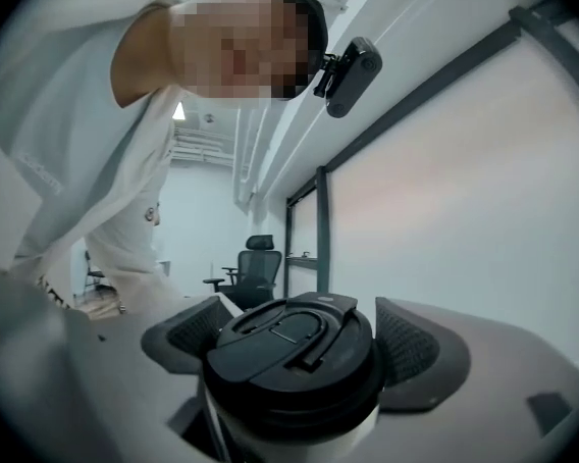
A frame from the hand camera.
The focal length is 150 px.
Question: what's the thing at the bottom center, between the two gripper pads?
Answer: a cup with a black lid

Question: Find the real distance, not the image one, between the spot at 231,237 and the office chair seen at 254,264. Round it. Tell me briefly.
Answer: Somewhere around 1.5 meters.

Question: Identify the one closer to the camera: the spot at 261,131 or the office chair seen at 254,264. Tell me briefly.
Answer: The spot at 261,131, it seems.

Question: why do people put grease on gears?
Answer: grease cuts down friction and wear so the gears turn smoothly and last longer.

Question: Camera distance of the spot at 328,211? Round it. Tell me briefly.
Answer: About 1.3 meters from the camera.

Question: Depth of the spot at 327,146 from the viewer? Round it. Tell me briefly.
Answer: 1.1 meters.

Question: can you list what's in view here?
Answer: there's a lidded cup held by a gripper, a person in light clothes with a camera on their head, an office chair, pipes near the ceiling and big dark-framed panels.

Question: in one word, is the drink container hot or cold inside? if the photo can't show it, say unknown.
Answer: unknown

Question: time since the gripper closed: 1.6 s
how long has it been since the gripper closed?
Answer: it's been 1.6 s since the gripper closed.

